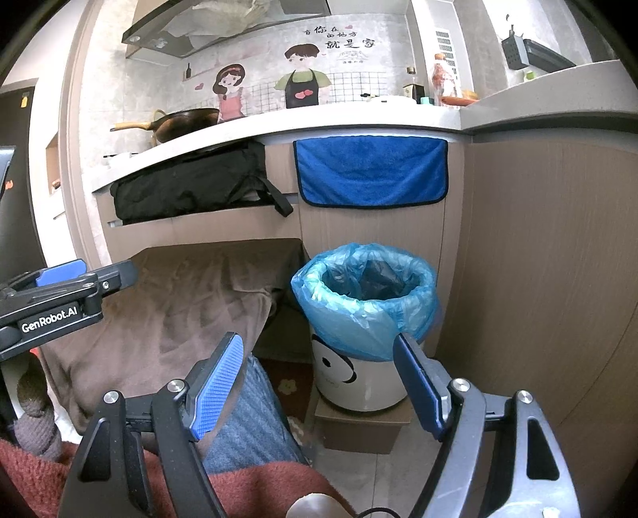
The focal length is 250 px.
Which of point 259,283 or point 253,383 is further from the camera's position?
point 259,283

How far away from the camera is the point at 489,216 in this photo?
0.39 metres

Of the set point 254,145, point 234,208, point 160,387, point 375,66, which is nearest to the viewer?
point 160,387

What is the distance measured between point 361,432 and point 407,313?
35.1cm

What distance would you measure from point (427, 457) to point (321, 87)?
1.47 meters

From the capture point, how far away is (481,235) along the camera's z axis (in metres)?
0.43

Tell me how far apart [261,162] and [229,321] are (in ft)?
1.35

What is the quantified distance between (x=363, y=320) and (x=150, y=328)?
329 millimetres

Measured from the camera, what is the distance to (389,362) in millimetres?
374

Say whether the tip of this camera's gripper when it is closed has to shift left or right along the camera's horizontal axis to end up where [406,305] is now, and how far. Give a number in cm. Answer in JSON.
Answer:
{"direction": "right", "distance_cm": 12.8}

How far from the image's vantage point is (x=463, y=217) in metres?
0.53

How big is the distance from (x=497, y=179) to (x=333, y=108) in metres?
0.37

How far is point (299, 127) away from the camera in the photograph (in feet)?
1.63

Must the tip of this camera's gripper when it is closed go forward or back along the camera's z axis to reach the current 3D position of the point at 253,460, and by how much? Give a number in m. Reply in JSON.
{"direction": "forward", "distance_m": 0.066}

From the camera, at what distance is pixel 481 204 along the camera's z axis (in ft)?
1.38

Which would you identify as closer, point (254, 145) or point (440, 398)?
point (440, 398)

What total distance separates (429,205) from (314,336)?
407mm

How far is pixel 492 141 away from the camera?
1.144 feet

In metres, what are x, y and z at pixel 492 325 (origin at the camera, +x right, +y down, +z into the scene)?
(0.336, 0.108, 0.376)

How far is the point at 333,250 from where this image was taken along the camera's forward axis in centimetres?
51.3

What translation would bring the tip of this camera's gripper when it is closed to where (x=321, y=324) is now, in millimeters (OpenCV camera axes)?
(5, 48, 239)

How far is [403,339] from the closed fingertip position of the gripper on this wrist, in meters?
0.04

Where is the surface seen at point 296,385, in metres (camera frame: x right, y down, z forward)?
(-0.074, 0.404, 0.787)

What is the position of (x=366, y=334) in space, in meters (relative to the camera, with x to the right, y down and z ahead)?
(0.068, 0.092, 0.331)

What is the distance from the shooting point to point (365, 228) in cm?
59.9

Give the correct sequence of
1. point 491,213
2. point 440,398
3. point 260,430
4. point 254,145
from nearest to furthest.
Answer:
1. point 440,398
2. point 260,430
3. point 491,213
4. point 254,145

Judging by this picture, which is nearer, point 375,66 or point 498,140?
point 498,140
